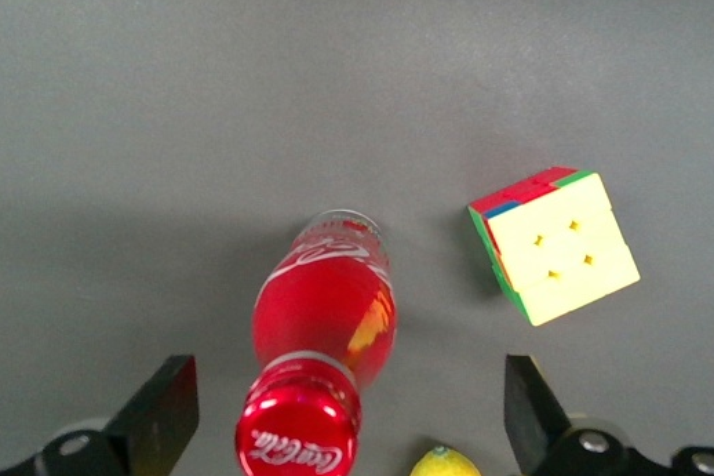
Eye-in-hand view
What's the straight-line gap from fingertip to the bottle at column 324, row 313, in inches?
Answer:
around 0.6 inches
